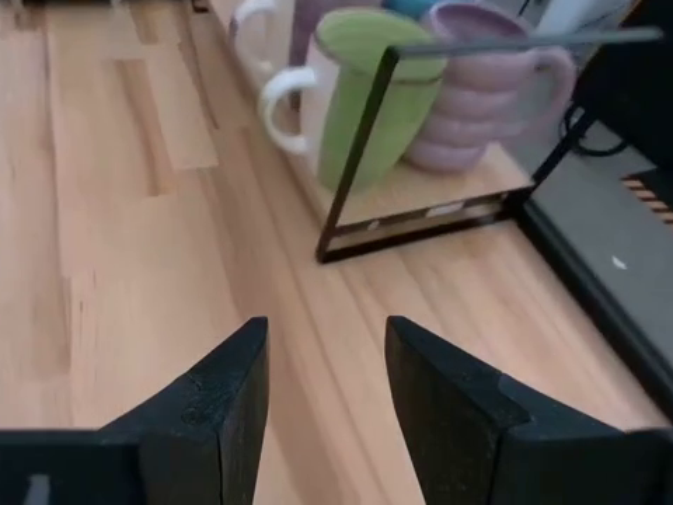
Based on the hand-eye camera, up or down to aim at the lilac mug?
Up in the wrist-cam view.

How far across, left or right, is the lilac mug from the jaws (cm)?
Estimate: 11.9 centimeters right.

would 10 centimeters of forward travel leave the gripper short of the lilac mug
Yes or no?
Yes

